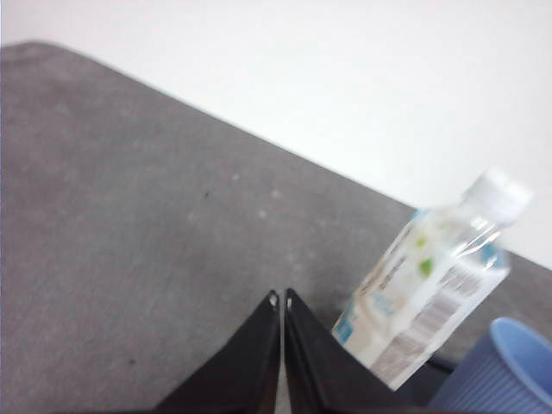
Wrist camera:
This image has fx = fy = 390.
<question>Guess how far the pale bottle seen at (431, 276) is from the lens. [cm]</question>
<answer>It's 23.1cm away.</answer>
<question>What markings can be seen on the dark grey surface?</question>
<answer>It is dotted with small, pale specks.</answer>
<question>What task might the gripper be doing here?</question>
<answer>It may be reaching toward the items on the right to pick one up, though the photo doesn't make the task certain.</answer>
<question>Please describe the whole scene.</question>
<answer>A dark grey, speckled surface fills much of the view, with a plain white area behind it. A whitish bottle with a white cap leans at an angle on the right, next to a blue cup in the lower corner. Dark gripper parts show at the bottom edge.</answer>
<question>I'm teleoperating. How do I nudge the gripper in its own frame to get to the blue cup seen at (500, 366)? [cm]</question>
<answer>Go 15.2cm to the right, 13.1cm down and 11.5cm forward.</answer>
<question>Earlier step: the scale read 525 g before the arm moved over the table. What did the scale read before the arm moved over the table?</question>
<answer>The scale read 525 g.</answer>
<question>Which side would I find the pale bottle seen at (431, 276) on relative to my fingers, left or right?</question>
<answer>Going by the photo, right.</answer>
